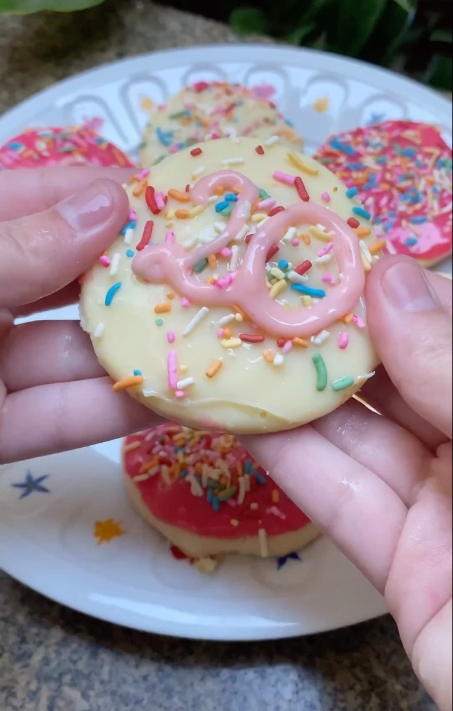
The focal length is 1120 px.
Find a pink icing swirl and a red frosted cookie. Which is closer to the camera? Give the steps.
Pink icing swirl: pixel (254, 262), depth ≈ 27.3 cm
Red frosted cookie: pixel (210, 495), depth ≈ 33.2 cm
Compare the depths: 27.3 < 33.2
Closer: pink icing swirl
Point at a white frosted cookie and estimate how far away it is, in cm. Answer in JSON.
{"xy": [236, 290], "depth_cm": 27.2}
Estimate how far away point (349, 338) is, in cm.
27.7
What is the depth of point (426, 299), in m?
0.270
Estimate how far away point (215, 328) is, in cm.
27.7
